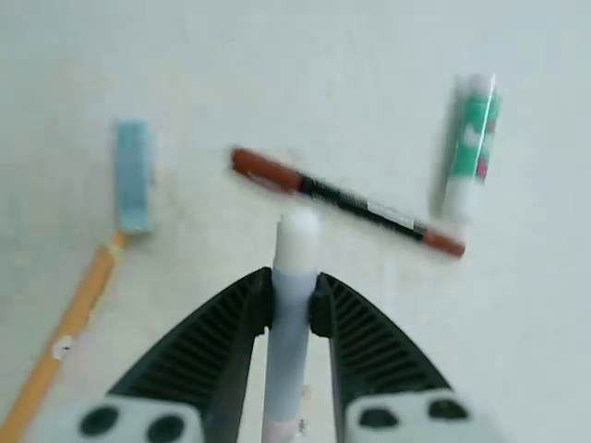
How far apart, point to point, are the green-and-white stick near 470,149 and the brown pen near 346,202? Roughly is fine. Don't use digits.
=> eight centimetres
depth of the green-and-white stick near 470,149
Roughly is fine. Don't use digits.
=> twenty-four centimetres
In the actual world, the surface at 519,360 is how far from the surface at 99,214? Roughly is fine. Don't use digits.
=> twenty-five centimetres
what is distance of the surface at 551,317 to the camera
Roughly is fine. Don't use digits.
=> twenty-four centimetres
